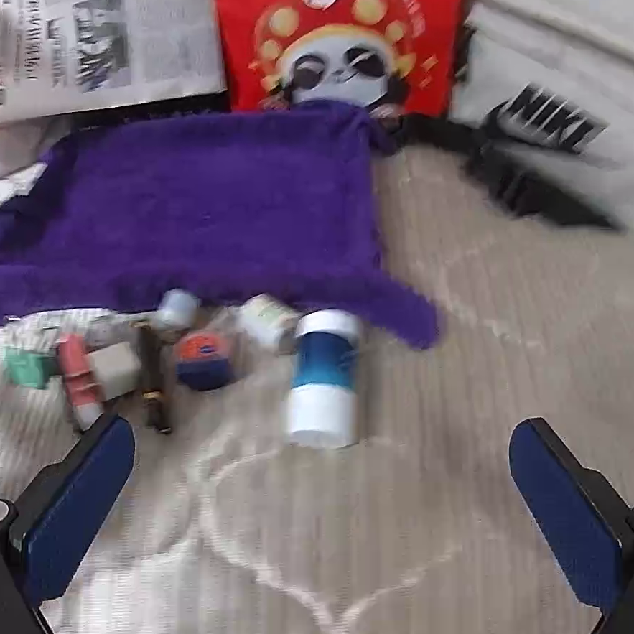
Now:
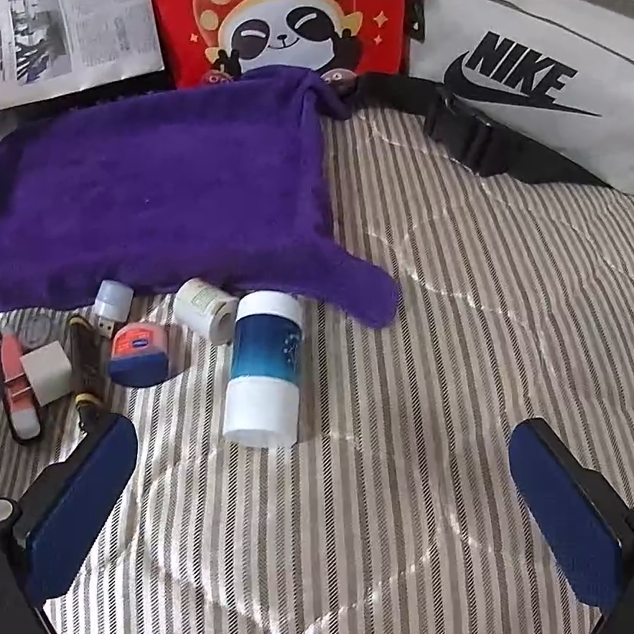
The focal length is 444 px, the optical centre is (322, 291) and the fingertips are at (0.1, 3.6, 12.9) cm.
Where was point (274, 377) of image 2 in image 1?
[335, 386]
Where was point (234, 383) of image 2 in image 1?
[296, 390]
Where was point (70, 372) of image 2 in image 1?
[140, 371]
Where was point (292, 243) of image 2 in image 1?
[345, 269]
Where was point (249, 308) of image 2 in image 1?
[313, 325]
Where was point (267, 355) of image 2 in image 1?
[329, 367]
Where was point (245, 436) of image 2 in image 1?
[304, 437]
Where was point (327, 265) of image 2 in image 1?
[375, 290]
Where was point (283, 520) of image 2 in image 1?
[334, 513]
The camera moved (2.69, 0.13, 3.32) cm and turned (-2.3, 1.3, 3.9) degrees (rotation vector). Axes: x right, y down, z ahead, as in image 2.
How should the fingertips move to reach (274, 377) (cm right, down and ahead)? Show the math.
In image 1: (335, 386)
Lens distortion: small
Corrected for the turn = (335, 386) rotated by (2.3, -1.3, -3.9) degrees = (331, 367)
Parallax in x = 331 - 274 = 57 px
Pixels from centre = 331 - 322 = 9 px
Depth = (focal length * move right - pixels from centre * move ahead) / parallax = (444 * 2.69 - 9 * 3.32) / 57 = (1194.36 - 29.88) / 57 = 1164.48 / 57 = 20.4 cm
Right of the camera = (x - centre x) * depth / focal length = (274 - 322) * 20.4 / 444 = -2.2 cm
Down from the camera = (y - centre y) * depth / focal length = (377 - 291) * 20.4 / 444 = 4.0 cm
Offset = (right, down, depth) - fingertips = (-2.2, 4.0, 20.4) - (0.1, 3.6, 12.9) = (-2.3, 0.4, 7.5) cm
Is that point where the fingertips would close? no
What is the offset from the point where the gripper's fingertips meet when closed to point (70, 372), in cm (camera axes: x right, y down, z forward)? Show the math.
In image 1: (140, 371)
Lens distortion: too large to triangulate
Estimated depth ≈ 22.6 cm
Right of the camera ≈ -14.7 cm
Down from the camera ≈ 4.7 cm
Offset = (right, down, depth) - fingertips = (-14.7, 4.7, 22.6) - (0.1, 3.6, 12.9) = (-14.8, 1.1, 9.7) cm
Is that point where the fingertips would close? no
